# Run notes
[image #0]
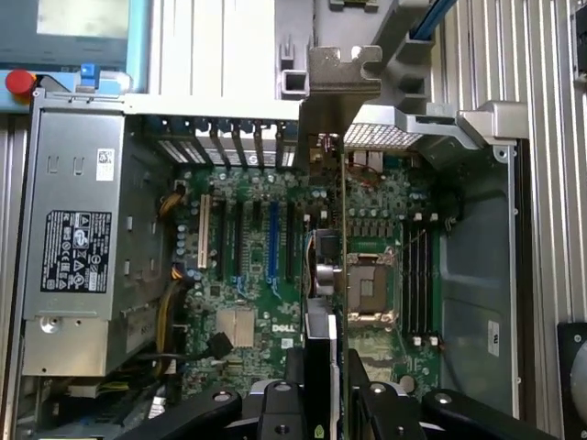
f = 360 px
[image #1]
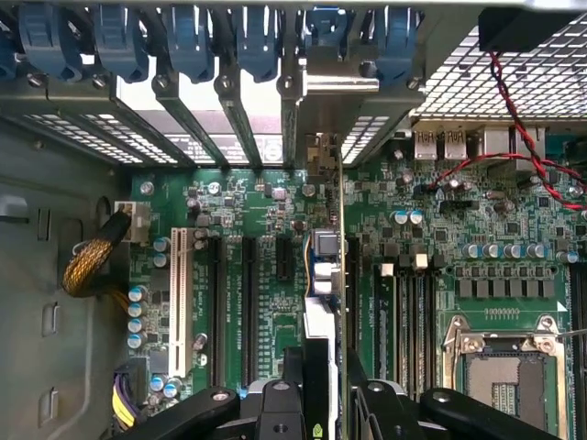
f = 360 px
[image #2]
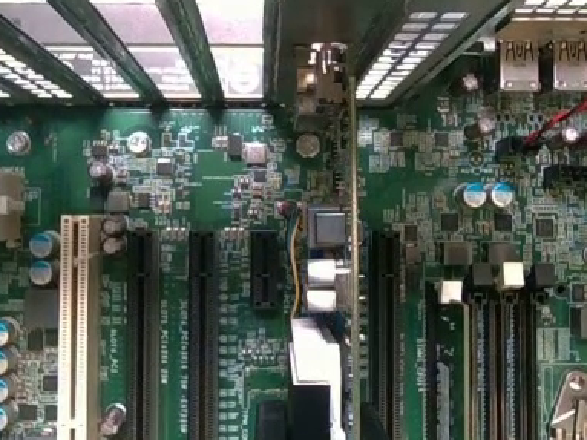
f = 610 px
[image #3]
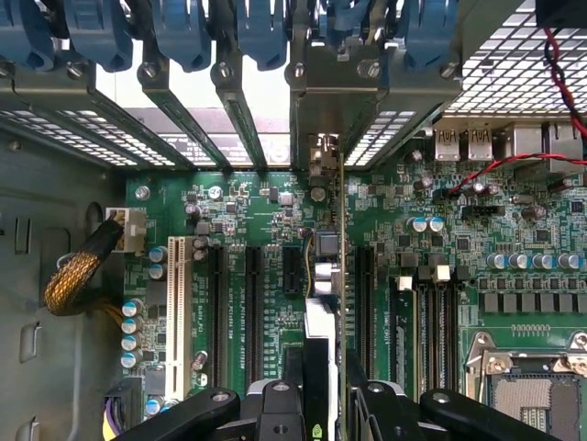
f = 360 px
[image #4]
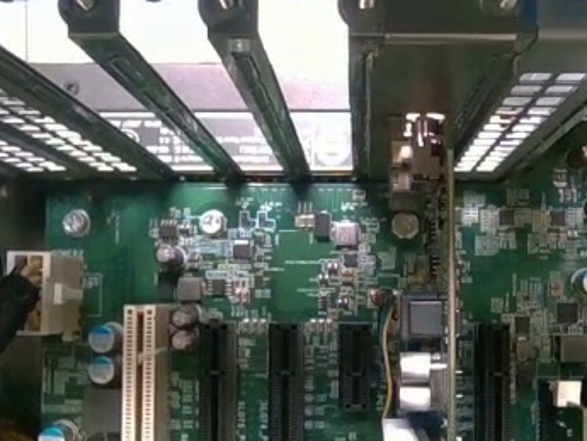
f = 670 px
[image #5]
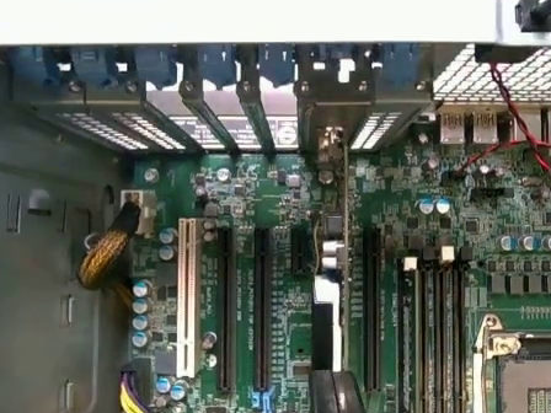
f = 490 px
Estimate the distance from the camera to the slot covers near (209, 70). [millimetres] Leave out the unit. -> 161
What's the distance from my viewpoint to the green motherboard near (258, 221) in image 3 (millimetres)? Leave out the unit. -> 206
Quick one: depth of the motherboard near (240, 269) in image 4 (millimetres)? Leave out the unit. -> 206
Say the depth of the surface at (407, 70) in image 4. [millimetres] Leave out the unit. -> 111
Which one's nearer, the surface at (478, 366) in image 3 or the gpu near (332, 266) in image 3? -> gpu near (332, 266) in image 3
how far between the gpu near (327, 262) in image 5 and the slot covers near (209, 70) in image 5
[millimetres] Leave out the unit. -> 102
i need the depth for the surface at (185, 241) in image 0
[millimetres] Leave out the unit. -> 429
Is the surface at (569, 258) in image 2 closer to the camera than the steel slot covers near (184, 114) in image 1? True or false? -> False.
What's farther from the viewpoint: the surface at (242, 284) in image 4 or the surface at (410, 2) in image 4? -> surface at (242, 284) in image 4
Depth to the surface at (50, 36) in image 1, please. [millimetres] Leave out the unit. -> 102
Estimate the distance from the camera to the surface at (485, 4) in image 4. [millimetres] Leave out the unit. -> 97
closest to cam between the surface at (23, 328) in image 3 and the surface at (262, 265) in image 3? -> surface at (23, 328) in image 3
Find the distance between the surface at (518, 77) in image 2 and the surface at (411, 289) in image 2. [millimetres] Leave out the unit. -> 79
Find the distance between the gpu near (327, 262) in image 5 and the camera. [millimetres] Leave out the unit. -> 219
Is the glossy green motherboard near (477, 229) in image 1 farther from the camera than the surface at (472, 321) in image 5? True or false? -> False.
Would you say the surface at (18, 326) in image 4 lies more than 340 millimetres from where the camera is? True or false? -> False.
